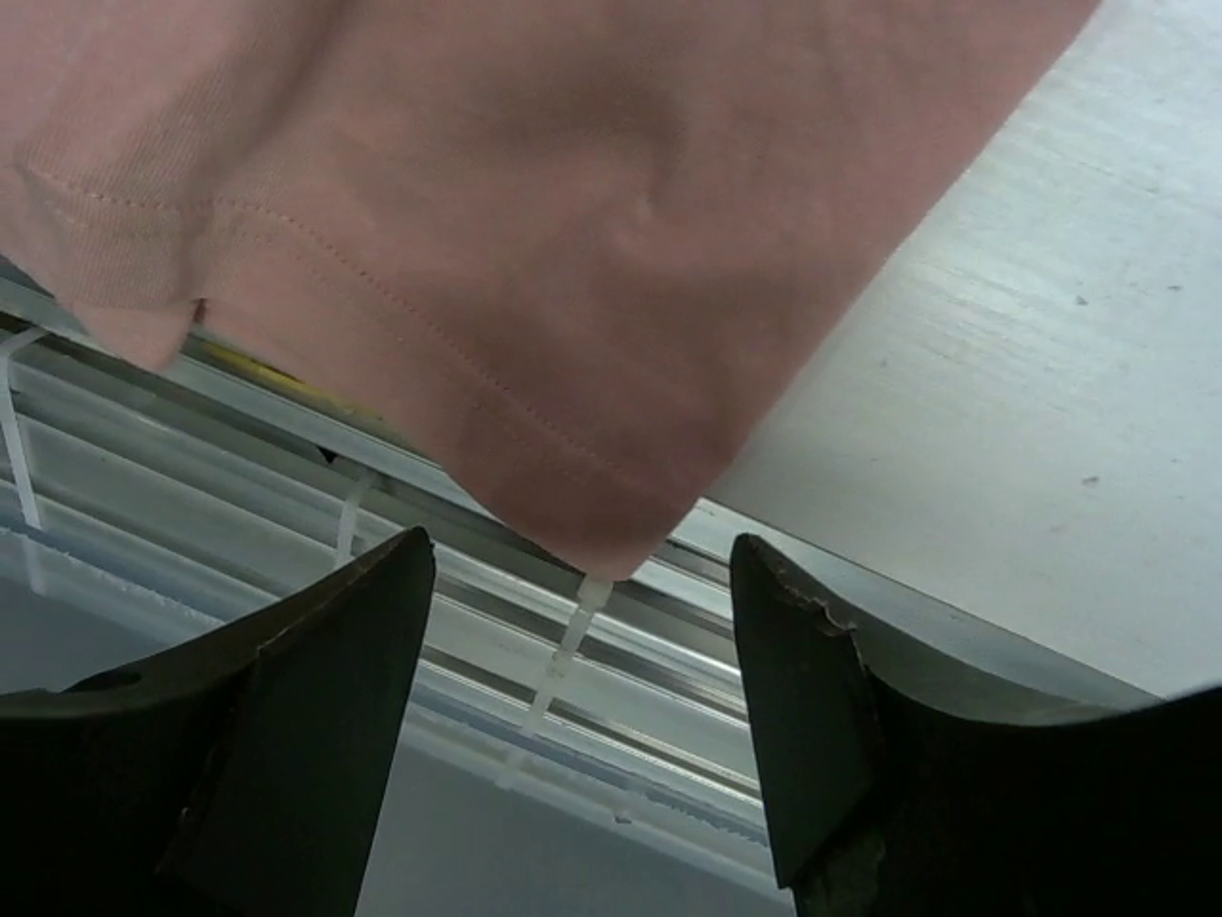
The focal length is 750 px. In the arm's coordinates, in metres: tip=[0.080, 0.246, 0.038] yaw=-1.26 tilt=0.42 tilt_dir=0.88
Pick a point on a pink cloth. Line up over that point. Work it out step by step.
Pink cloth: at (562, 234)
Going straight down, the gripper lands at: (601, 506)
Error right in the picture ≈ -0.008 m
Error up in the picture ≈ 0.057 m
Picture right, in the arm's axes = (cos(yaw), sin(yaw)) = (cos(-1.26), sin(-1.26)) = (0.306, -0.952)
Picture up, in the arm's axes = (-sin(yaw), cos(yaw)) = (0.952, 0.306)
Move = error right × picture right + error up × picture up = -0.008 × (0.306, -0.952) + 0.057 × (0.952, 0.306) = (0.052, 0.025) m
Target = tip + move = (0.080, 0.246) + (0.052, 0.025) = (0.132, 0.271) m
Length of the move = √(0.052² + 0.025²) = 0.058 m
Lined up before the move (within 0.02 m)? 0.058 ≥ 0.02, so no
